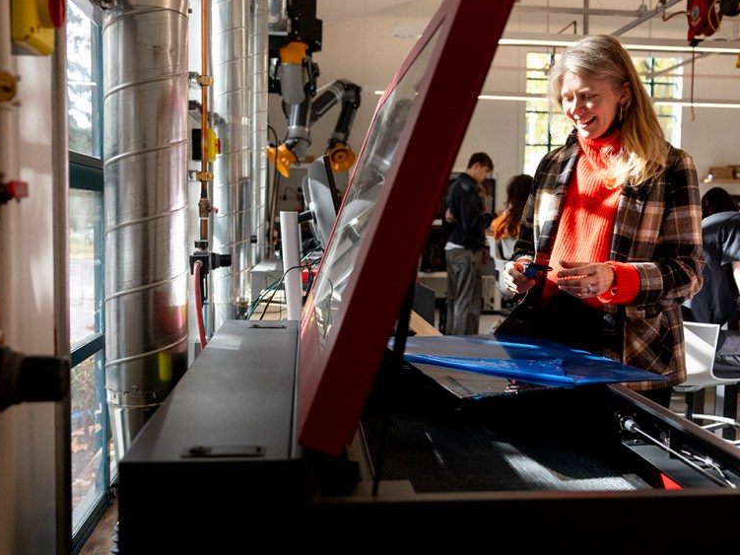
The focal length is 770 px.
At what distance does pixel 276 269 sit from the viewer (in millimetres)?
4220

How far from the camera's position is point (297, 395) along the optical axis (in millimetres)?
694

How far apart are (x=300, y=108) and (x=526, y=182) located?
180 centimetres

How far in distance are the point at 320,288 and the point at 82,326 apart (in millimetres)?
1797

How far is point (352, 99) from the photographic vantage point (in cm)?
684

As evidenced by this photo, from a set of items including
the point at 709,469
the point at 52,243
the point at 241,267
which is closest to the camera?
the point at 709,469

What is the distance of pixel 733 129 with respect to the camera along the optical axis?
1204 cm

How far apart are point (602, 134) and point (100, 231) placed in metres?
1.75

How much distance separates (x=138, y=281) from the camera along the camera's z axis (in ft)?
4.70

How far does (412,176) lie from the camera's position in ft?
1.56

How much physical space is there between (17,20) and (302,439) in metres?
0.50

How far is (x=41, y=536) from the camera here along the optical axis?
944 millimetres

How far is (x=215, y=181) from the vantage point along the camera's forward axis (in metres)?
3.63

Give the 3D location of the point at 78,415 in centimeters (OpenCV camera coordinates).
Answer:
(-90, 43, 244)

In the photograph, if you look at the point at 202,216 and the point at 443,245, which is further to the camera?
the point at 443,245

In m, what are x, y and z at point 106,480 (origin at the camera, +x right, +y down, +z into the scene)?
(-0.82, 0.63, 2.45)

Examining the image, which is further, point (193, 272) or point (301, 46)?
point (301, 46)

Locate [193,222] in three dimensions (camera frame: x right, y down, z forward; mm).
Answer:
(-757, -238, 3340)

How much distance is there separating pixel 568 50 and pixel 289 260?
945mm

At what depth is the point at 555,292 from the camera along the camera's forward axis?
4.28ft

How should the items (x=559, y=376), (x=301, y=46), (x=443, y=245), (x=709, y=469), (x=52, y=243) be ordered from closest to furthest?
(x=709, y=469)
(x=559, y=376)
(x=52, y=243)
(x=301, y=46)
(x=443, y=245)

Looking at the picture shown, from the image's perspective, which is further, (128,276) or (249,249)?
(249,249)

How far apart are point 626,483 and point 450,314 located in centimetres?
576
